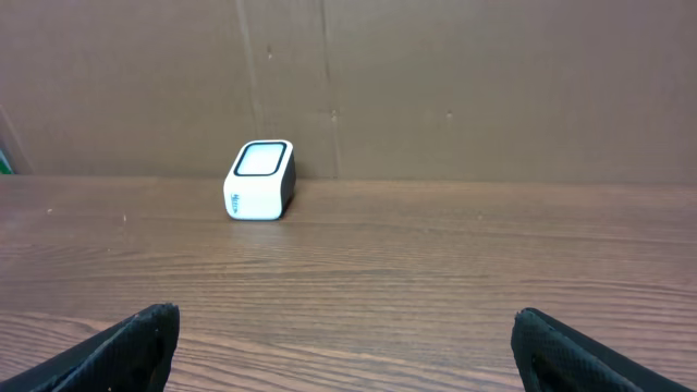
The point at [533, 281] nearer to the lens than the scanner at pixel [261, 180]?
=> yep
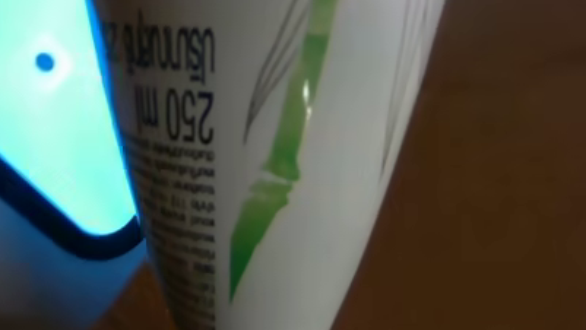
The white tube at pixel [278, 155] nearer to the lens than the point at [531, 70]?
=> yep
